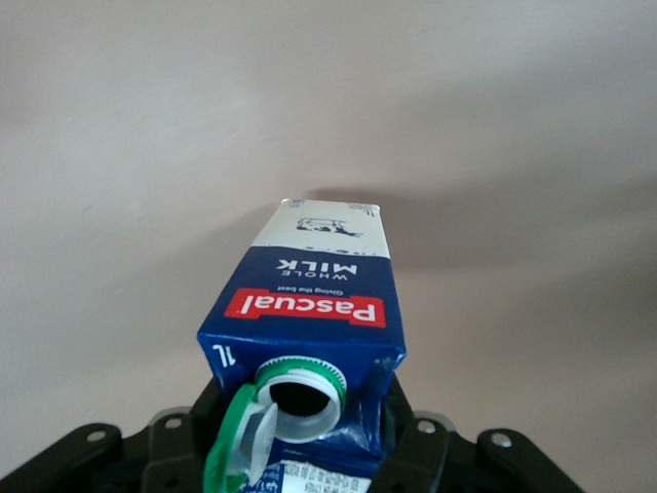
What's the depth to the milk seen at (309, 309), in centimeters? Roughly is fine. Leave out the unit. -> 16
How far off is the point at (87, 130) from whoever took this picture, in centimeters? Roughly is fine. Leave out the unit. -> 34
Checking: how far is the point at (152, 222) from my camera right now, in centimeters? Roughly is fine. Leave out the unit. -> 36
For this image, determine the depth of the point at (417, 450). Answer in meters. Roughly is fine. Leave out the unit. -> 0.10
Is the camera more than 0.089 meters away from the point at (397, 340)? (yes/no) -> Yes
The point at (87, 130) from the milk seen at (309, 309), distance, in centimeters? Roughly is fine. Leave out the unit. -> 30
